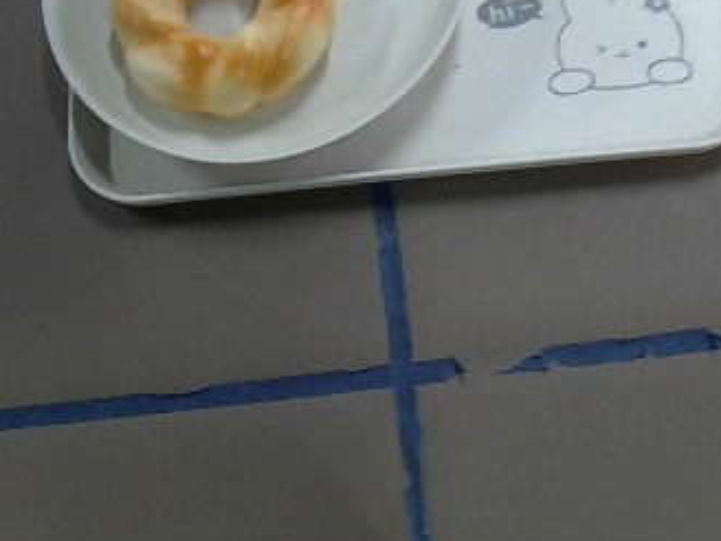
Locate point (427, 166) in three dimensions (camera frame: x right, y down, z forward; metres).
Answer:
(0.029, -0.045, 0.444)

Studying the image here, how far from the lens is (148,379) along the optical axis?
1.457ft

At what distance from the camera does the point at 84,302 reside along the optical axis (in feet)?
1.506

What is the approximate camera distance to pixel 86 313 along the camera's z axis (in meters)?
0.457

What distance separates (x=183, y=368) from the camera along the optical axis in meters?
0.443

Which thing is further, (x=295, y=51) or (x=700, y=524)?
(x=295, y=51)

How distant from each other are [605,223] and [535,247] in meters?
0.031

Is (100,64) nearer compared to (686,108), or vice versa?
(686,108)

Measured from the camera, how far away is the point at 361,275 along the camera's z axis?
44.5cm

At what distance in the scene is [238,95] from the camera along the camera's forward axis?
1.477 feet

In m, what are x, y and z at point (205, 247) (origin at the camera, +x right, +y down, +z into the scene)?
(-0.070, -0.010, 0.459)

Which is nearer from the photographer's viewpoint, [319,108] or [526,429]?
[526,429]

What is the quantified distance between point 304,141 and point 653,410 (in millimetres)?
186

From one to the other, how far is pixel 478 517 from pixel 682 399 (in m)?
0.095

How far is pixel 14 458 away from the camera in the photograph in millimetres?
442

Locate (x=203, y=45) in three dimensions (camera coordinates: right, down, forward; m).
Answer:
(-0.069, -0.099, 0.454)

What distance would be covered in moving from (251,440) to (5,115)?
0.204 meters

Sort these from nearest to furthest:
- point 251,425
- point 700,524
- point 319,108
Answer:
1. point 700,524
2. point 251,425
3. point 319,108

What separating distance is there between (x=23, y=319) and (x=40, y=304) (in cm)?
1.1

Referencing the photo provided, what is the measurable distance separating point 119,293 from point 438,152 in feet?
0.512

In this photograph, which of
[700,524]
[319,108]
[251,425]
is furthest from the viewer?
[319,108]

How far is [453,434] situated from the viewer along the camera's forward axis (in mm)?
419

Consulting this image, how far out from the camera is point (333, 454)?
42.3 cm
